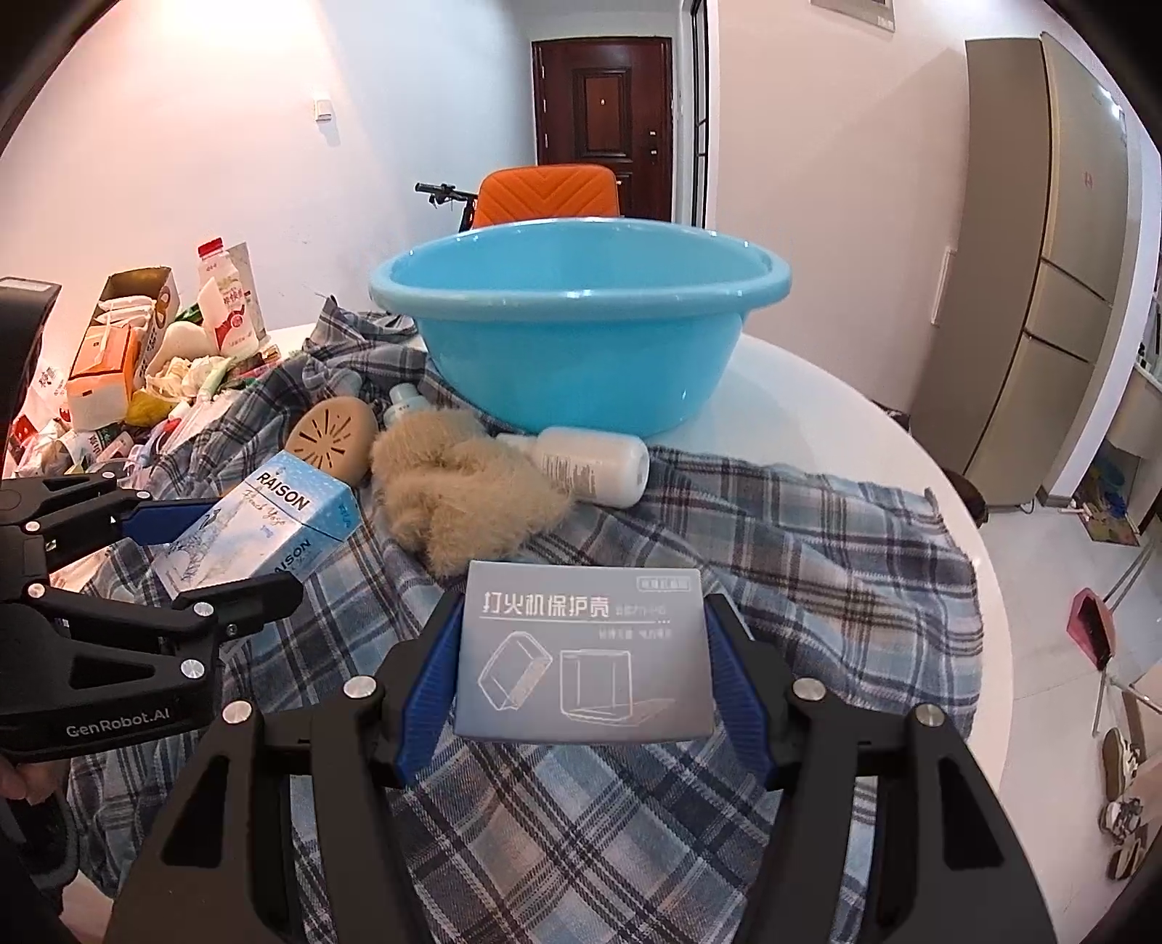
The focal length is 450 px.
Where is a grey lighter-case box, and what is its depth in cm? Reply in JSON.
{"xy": [566, 653], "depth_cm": 10.2}
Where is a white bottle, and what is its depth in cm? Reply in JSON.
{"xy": [595, 467], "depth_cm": 22.8}
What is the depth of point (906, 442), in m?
0.304
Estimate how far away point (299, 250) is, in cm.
104.3
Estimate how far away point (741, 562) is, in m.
0.216
